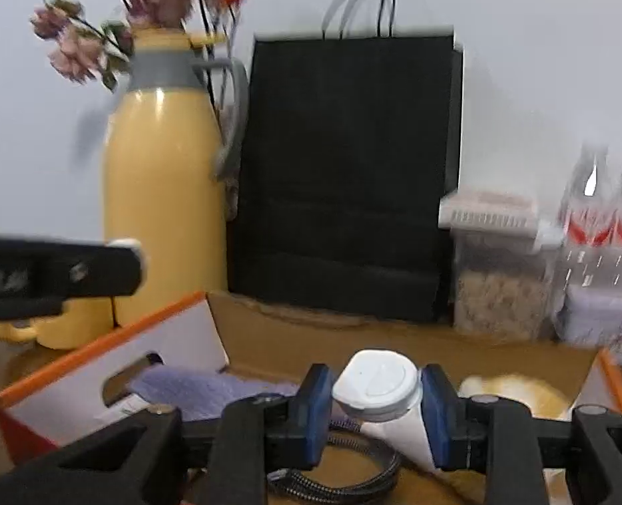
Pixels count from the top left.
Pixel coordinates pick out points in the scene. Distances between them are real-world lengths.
line length point column 272, row 127 to point column 385, row 167 ... 15.0 cm
camera-to-point column 272, row 127 distance ... 57.4 cm
point column 538, row 0 or point column 517, row 225 in front ... point column 517, row 225
